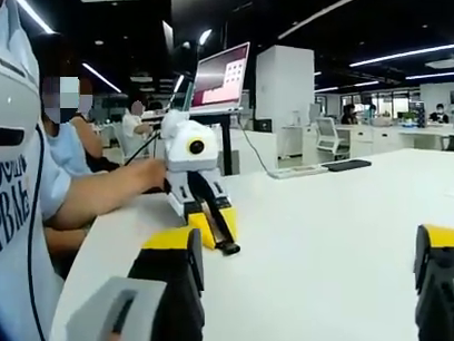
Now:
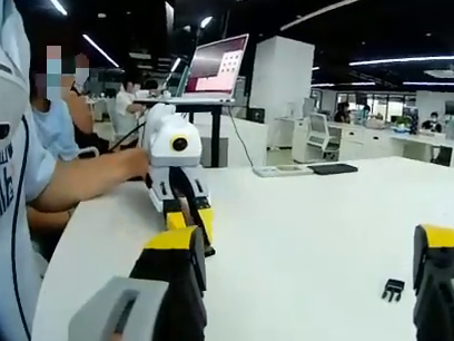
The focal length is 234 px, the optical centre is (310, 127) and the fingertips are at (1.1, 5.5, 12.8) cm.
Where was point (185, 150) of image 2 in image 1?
[202, 153]
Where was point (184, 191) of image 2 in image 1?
[203, 194]
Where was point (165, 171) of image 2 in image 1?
[183, 175]
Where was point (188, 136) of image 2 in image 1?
[204, 138]
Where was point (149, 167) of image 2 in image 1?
[167, 173]
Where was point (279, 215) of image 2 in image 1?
[299, 210]
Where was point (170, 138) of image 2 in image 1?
[187, 142]
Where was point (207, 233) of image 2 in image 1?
[230, 231]
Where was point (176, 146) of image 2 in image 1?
[193, 149]
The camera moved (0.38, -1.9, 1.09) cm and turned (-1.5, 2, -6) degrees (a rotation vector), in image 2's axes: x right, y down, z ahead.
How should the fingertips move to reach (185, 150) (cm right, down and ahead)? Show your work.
In image 1: (202, 153)
Lens distortion: too large to triangulate
Estimated depth ≈ 27.7 cm
Right of the camera ≈ -16.6 cm
Down from the camera ≈ 3.1 cm
From the fingertips = (right, down, depth) - fingertips = (-16.6, 3.1, 27.7) - (1.1, 5.5, 12.8) = (-17.7, -2.4, 14.9) cm
Would the fingertips close on that exact spot? no
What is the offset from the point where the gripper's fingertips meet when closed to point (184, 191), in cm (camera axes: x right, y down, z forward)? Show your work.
In image 1: (203, 194)
Lens distortion: too large to triangulate
Estimated depth ≈ 28.0 cm
Right of the camera ≈ -17.4 cm
Down from the camera ≈ 8.7 cm
From the fingertips = (right, down, depth) - fingertips = (-17.4, 8.7, 28.0) - (1.1, 5.5, 12.8) = (-18.5, 3.2, 15.2) cm
Would the fingertips close on that exact spot? no
